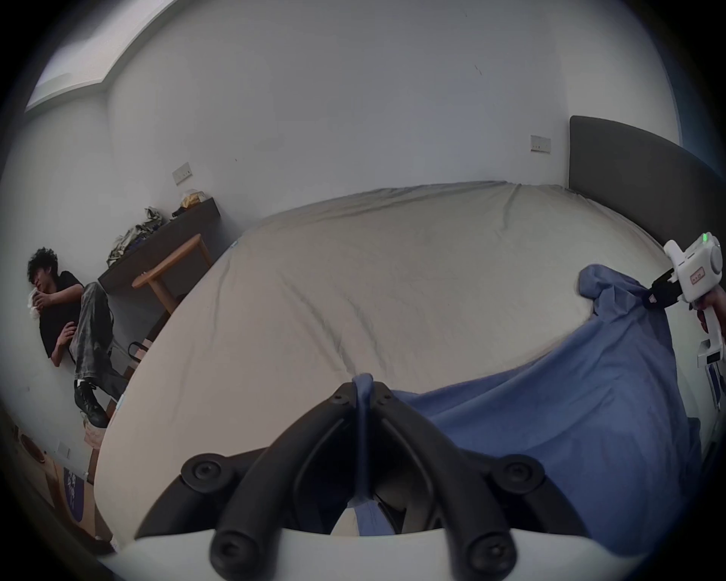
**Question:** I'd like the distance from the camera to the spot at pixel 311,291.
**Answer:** 46.5 cm

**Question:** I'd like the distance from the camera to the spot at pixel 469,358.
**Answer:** 27.1 cm

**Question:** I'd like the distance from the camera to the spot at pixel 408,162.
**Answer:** 95.5 cm

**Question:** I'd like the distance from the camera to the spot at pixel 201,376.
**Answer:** 32.0 cm

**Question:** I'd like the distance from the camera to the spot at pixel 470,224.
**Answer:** 58.5 cm

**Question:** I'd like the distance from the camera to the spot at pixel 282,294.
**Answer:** 47.3 cm

